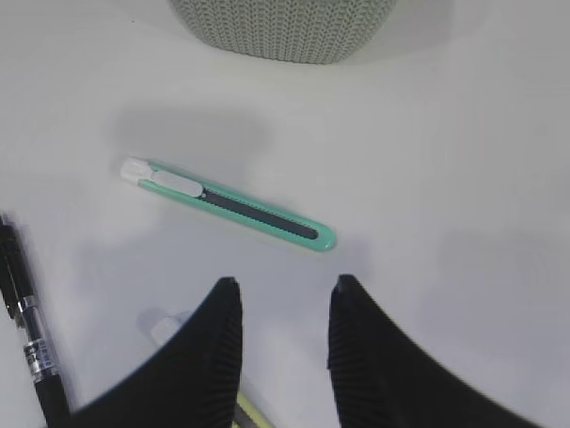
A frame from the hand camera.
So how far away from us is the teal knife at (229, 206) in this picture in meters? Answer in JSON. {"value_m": 0.27}
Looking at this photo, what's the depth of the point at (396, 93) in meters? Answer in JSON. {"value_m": 0.30}
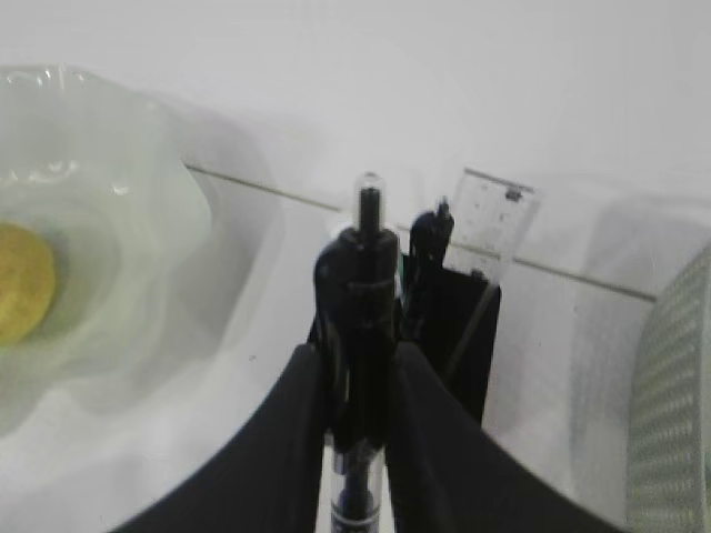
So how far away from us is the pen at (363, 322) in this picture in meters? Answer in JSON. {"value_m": 0.11}
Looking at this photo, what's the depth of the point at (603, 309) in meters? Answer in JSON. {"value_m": 0.34}
